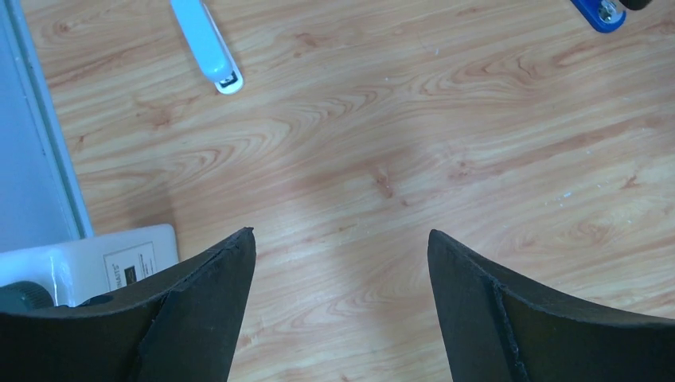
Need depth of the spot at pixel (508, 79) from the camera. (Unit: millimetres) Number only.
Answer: 385
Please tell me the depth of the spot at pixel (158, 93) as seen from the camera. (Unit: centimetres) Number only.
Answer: 37.7
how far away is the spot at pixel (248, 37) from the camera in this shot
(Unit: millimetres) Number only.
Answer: 379
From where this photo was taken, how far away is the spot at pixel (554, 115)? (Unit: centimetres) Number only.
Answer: 38.7
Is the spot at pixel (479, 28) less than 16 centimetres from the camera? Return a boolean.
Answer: False
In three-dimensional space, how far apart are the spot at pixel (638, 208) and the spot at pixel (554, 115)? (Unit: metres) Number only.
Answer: 0.145
